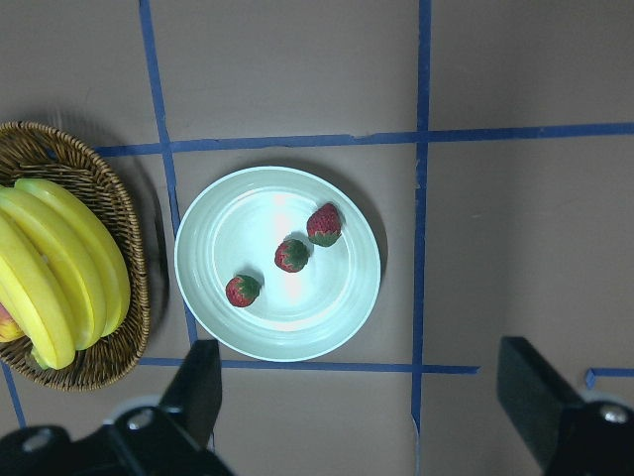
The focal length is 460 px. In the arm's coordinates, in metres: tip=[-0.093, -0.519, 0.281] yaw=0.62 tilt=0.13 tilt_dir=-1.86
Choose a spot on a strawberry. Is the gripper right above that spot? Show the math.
Strawberry: pixel (324, 222)
Spot straight below the gripper: (374, 192)
Gap right in the image ≈ -0.043 m
Gap up in the image ≈ -0.020 m
Image right, in the arm's axes = (cos(yaw), sin(yaw)) = (cos(0.62), sin(0.62)) = (0.814, 0.581)
Image up, in the arm's axes = (-sin(yaw), cos(yaw)) = (-0.581, 0.814)
Move = gap right * image right + gap up * image up = -0.043 * (0.814, 0.581) + (-0.020) * (-0.581, 0.814) = (-0.023, -0.041) m
New position = tip + move = (-0.093, -0.519) + (-0.023, -0.041) = (-0.116, -0.560) m
Length of the move = sqrt((-0.023)^2 + (-0.041)^2) = 0.047 m
Lined up (within 0.02 m)? 0.047 >= 0.02, so no
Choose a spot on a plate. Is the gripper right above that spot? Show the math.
Plate: pixel (304, 312)
Spot straight below the gripper: (374, 192)
Gap right in the image ≈ -0.070 m
Gap up in the image ≈ -0.123 m
Image right, in the arm's axes = (cos(yaw), sin(yaw)) = (cos(0.62), sin(0.62)) = (0.814, 0.581)
Image up, in the arm's axes = (-sin(yaw), cos(yaw)) = (-0.581, 0.814)
Move = gap right * image right + gap up * image up = -0.070 * (0.814, 0.581) + (-0.123) * (-0.581, 0.814) = (0.014, -0.141) m
New position = tip + move = (-0.093, -0.519) + (0.014, -0.141) = (-0.079, -0.660) m
Length of the move = sqrt(0.014^2 + (-0.141)^2) = 0.142 m
Lined up (within 0.02 m)? 0.142 >= 0.02, so no
